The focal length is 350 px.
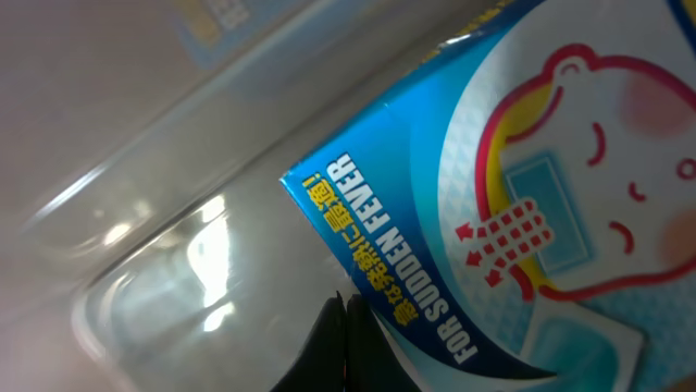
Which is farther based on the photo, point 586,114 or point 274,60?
point 274,60

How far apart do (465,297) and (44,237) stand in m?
0.140

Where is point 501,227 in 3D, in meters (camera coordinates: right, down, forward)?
(0.038, 0.008, 0.085)

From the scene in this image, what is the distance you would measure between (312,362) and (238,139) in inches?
3.16

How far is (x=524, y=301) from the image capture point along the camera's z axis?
0.289ft

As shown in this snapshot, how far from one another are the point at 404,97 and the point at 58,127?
0.367 ft

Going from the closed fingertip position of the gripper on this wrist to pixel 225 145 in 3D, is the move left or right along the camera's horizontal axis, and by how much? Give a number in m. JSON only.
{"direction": "left", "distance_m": 0.040}

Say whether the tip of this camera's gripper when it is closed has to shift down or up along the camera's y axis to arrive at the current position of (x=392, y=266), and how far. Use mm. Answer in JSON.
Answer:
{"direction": "up", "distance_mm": 17}

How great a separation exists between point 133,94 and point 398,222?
9.4cm

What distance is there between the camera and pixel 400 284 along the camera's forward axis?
8.7 cm

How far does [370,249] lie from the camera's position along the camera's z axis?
8.5 cm

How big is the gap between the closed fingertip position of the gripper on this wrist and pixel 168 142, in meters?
0.081

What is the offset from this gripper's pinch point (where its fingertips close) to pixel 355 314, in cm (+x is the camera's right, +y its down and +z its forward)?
(0.3, -0.8, -1.5)

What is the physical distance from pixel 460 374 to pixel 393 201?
0.049 metres

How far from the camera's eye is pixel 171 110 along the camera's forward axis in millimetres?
114

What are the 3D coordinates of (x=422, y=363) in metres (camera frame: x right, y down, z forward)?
(0.020, 0.043, 0.090)

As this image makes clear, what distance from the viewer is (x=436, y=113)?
0.081m

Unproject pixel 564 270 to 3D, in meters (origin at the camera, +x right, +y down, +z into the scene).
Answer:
(0.055, 0.019, 0.087)

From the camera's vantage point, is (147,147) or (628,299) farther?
(147,147)

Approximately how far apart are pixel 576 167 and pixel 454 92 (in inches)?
1.39

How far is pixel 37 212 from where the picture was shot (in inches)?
4.70

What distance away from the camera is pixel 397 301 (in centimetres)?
8.7

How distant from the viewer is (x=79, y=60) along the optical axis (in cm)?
11.0

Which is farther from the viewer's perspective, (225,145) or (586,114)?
(225,145)

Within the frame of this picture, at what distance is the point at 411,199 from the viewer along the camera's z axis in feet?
0.274
